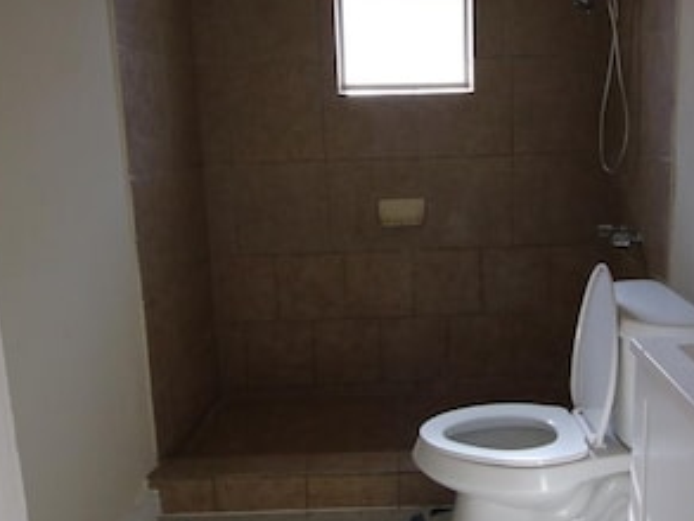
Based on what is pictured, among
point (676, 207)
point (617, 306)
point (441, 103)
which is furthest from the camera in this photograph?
point (441, 103)

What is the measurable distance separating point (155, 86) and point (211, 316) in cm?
101

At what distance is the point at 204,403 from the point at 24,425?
124 cm

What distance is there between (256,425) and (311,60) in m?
1.50

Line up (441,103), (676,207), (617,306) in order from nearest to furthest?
(617,306) → (676,207) → (441,103)

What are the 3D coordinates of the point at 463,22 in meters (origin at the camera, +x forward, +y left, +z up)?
(2.72, -0.50, 0.99)

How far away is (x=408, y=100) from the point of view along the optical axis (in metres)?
2.71

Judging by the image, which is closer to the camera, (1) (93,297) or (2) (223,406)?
(1) (93,297)

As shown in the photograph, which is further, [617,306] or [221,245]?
[221,245]

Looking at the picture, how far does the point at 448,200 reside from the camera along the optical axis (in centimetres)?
277

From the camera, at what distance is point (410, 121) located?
2.73m

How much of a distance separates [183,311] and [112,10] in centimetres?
108

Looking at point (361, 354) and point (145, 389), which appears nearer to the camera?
point (145, 389)

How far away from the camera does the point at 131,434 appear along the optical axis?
2.17 metres

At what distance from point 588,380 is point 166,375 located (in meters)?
1.46

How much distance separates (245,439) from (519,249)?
1.37 meters

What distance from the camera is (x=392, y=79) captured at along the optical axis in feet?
9.15

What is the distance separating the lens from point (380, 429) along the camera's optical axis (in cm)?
256

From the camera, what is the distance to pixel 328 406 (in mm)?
2862

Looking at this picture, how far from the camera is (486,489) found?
63.8 inches

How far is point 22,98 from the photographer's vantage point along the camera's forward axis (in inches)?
64.1

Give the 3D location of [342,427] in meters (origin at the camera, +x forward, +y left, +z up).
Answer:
(2.62, 0.01, -0.67)

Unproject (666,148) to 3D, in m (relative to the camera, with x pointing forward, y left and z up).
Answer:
(1.94, -1.00, 0.35)
